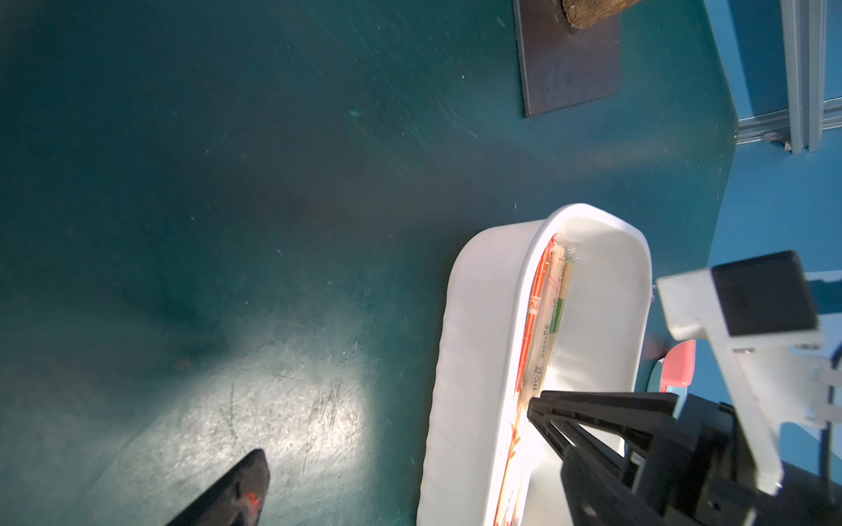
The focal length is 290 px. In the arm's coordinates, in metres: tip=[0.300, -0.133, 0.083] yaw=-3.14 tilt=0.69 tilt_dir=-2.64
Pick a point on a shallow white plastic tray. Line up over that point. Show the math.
Shallow white plastic tray: pixel (606, 305)
Going straight down, the gripper lands at: (338, 362)
Gap right in the image ~ 0.199 m
Gap up in the image ~ 0.006 m
Image right, in the arm's axes = (cos(yaw), sin(yaw)) = (cos(-3.14), sin(-3.14)) = (-1.000, -0.002)
Image up, in the arm's axes = (-sin(yaw), cos(yaw)) = (0.002, -1.000)
Move = gap right * image right + gap up * image up = 0.199 * (-1.000, -0.002) + 0.006 * (0.002, -1.000) = (-0.199, -0.006) m
New position = tip + move = (0.300, -0.133) + (-0.199, -0.006) = (0.101, -0.139) m
Length of the move = sqrt((-0.199)**2 + (-0.006)**2) = 0.199 m
Lined up before moving (within 0.02 m)? 0.199 >= 0.02, so no
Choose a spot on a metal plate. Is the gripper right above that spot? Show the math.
Metal plate: pixel (568, 59)
Going straight down, the gripper lands at: (338, 362)
Gap right in the image ~ 0.180 m
Gap up in the image ~ 0.178 m
Image right, in the arm's axes = (cos(yaw), sin(yaw)) = (cos(-3.14), sin(-3.14)) = (-1.000, -0.002)
Image up, in the arm's axes = (-sin(yaw), cos(yaw)) = (0.002, -1.000)
Move = gap right * image right + gap up * image up = 0.180 * (-1.000, -0.002) + 0.178 * (0.002, -1.000) = (-0.180, -0.178) m
New position = tip + move = (0.300, -0.133) + (-0.180, -0.178) = (0.120, -0.311) m
Length of the move = sqrt((-0.180)**2 + (-0.178)**2) = 0.253 m
Lined up (within 0.02 m)? 0.253 >= 0.02, so no
